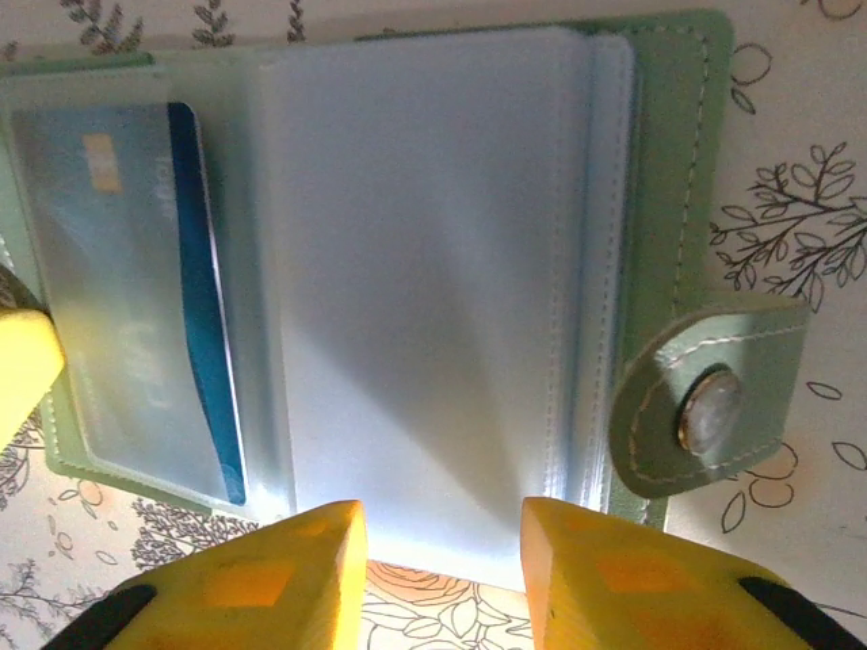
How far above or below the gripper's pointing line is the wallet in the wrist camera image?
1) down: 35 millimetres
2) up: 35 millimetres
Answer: 2
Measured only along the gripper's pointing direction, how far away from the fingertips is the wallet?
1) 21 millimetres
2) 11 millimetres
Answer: 1
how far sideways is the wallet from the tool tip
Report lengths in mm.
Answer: Left: 4 millimetres.
